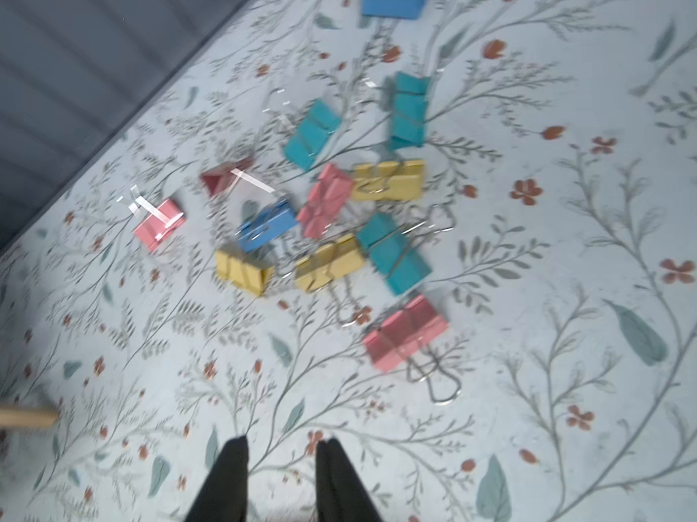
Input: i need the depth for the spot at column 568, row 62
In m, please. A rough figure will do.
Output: Roughly 0.26 metres.
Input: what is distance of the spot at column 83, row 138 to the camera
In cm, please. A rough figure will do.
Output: 39 centimetres from the camera.
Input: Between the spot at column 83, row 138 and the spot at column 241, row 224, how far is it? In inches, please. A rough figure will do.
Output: It's about 11 inches.
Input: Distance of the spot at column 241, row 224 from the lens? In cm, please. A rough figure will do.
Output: Approximately 30 centimetres.
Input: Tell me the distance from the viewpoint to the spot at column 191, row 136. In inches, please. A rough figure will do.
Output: Around 14 inches.
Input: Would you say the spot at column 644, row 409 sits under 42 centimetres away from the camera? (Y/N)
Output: Y
